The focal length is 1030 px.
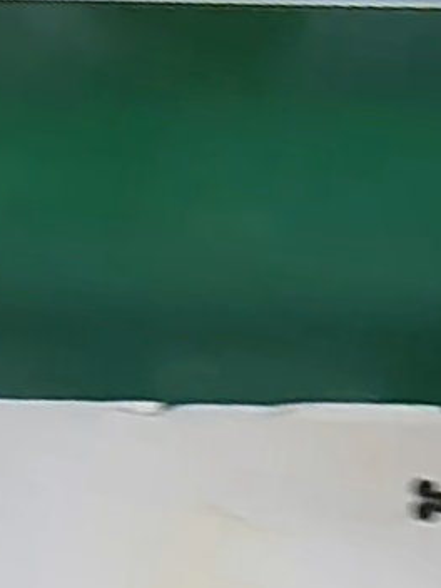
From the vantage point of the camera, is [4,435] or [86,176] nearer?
[4,435]

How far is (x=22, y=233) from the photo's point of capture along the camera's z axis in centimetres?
121.1

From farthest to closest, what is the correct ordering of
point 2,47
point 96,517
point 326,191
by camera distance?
point 326,191
point 2,47
point 96,517

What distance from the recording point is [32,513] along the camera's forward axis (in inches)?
15.99

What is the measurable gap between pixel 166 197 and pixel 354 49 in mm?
283

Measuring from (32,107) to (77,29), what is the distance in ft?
0.336

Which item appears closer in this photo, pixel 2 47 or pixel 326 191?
pixel 2 47

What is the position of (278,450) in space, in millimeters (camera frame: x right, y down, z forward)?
(23, 64, 424)

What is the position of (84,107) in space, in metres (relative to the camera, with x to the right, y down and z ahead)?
(-0.159, -0.218, 1.198)

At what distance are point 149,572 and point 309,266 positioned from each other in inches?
34.46

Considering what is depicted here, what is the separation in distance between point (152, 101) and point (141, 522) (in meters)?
0.872

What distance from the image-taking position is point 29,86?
1.162 m

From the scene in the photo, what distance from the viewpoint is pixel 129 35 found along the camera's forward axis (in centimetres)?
118.3

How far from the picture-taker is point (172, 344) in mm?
1266

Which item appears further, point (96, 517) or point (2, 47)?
point (2, 47)

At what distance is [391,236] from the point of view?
1230 millimetres

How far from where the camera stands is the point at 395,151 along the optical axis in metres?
1.226

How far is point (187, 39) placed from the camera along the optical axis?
3.929ft

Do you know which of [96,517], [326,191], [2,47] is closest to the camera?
[96,517]

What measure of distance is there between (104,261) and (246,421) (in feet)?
2.731

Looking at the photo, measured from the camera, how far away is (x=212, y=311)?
126.4cm

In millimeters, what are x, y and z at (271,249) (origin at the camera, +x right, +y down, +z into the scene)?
(62, -54, 1255)

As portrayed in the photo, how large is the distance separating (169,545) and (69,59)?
2.841ft
